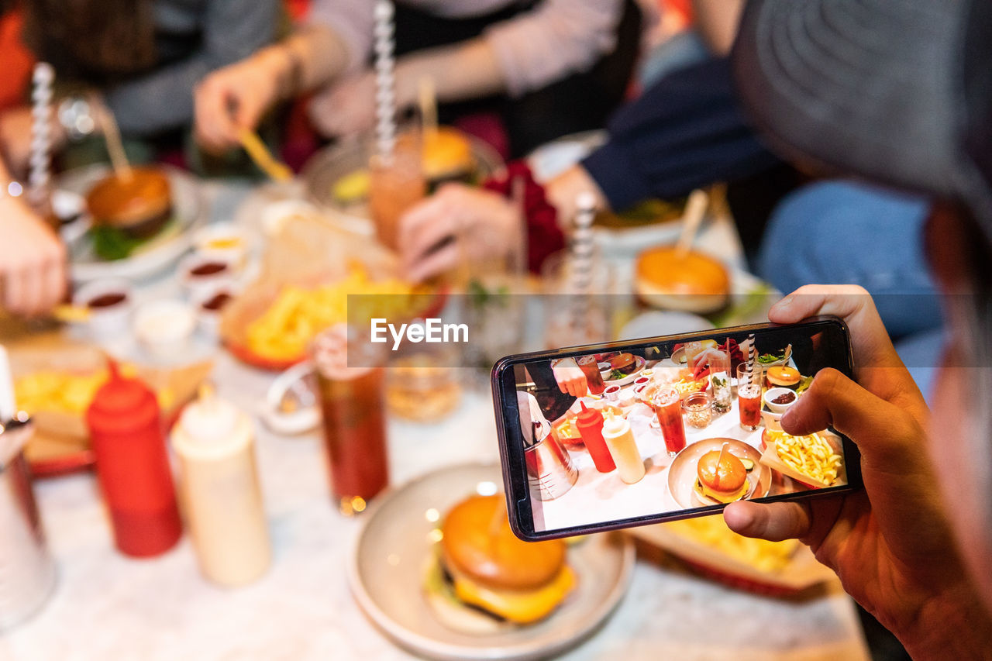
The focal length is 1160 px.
> What distance is the basket of fries @ (314, 293) from the camera at (cm)? Answer in JSON.
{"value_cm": 130}
> Can you tell how far the white ceramic plate @ (411, 551) is from the camera (cm)? Answer in JSON.
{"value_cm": 105}
> How far does the camera sit from the white mustard bottle @ (222, 490) (cm)? Answer in JSON.
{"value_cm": 98}
> What's the depth of the point at (346, 353) in this frame (cm)? Answer in JSON.
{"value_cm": 102}
> Distance of the point at (506, 567) from the lens (cm)? Answer in JSON.
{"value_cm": 96}
> I want to know how far the point at (267, 356) is from the camera. Measure in cm. Answer in JSON.
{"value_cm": 123}
> Quick one: depth of the point at (846, 119) (cm)? Answer in JSON.
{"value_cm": 75}
> Distance, the point at (506, 567) to the basket of fries @ (314, 293) (cm)? Answer in JSON.
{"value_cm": 47}
